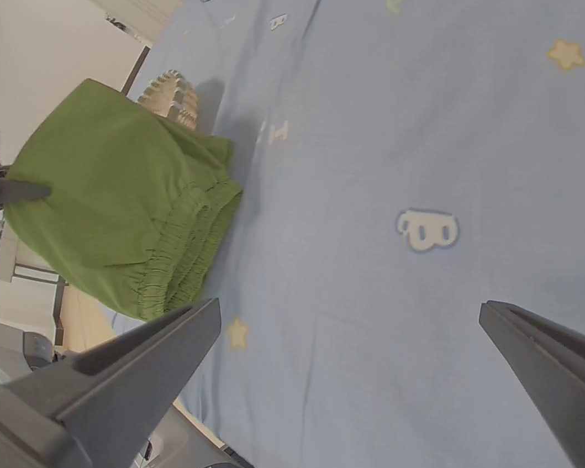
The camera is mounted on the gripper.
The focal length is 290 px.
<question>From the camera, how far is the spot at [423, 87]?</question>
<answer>approx. 228 mm</answer>
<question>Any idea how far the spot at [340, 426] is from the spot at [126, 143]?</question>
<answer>approx. 352 mm</answer>
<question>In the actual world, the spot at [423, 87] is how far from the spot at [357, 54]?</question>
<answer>approx. 109 mm</answer>
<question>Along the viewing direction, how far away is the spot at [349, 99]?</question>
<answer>approx. 284 mm</answer>
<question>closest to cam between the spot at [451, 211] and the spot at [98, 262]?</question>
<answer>the spot at [451, 211]</answer>
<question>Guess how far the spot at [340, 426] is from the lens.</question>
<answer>approx. 231 mm</answer>
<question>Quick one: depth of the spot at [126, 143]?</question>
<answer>approx. 298 mm</answer>
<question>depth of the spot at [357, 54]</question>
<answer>approx. 289 mm</answer>
